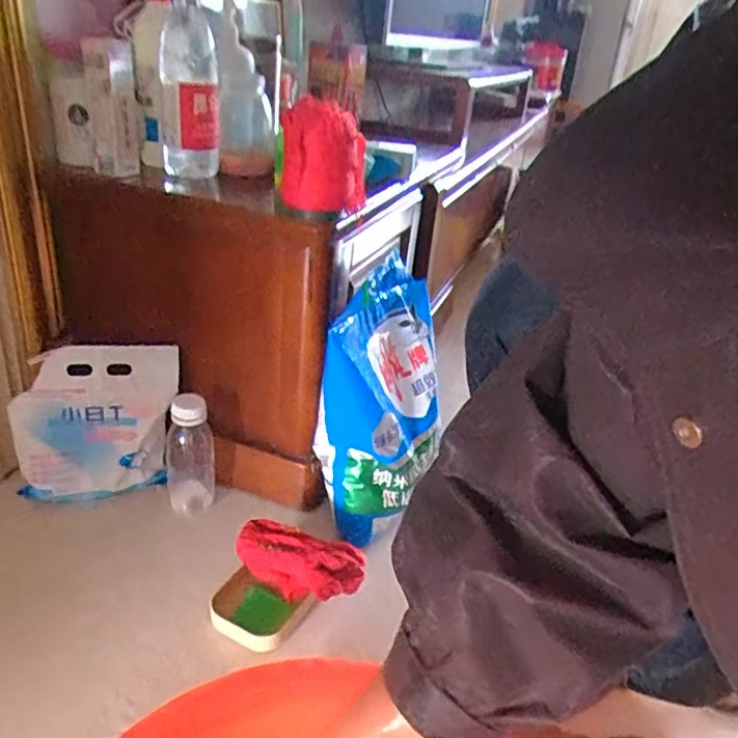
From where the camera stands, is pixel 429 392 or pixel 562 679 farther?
pixel 429 392

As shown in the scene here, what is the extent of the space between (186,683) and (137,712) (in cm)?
4.7

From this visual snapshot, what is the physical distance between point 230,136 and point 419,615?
0.634 metres

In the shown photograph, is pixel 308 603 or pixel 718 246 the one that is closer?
pixel 718 246

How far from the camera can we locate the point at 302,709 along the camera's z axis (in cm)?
47.2

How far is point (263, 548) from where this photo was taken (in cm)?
64.4

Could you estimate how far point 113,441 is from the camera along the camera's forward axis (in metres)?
0.782

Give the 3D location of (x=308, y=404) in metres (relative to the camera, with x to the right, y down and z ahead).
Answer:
(-0.077, 0.045, 0.801)

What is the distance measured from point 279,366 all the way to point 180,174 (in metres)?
0.276

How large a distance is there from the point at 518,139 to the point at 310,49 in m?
0.830

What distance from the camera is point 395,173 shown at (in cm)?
84.2

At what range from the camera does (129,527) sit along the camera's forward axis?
0.777 m

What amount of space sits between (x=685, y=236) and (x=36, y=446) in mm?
769

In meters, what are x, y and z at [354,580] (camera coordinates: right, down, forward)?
(-0.015, 0.223, 0.661)

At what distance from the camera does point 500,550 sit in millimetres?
354

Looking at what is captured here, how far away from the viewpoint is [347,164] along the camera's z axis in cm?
63.1

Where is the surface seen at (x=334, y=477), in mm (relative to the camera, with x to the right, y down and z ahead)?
(-42, 133, 768)

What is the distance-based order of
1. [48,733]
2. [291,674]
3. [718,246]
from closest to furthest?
[718,246] → [291,674] → [48,733]

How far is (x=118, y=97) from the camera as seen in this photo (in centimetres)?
69.0

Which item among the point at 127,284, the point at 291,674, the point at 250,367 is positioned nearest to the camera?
the point at 291,674

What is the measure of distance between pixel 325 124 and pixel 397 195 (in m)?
0.284

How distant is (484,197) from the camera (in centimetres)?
171.6
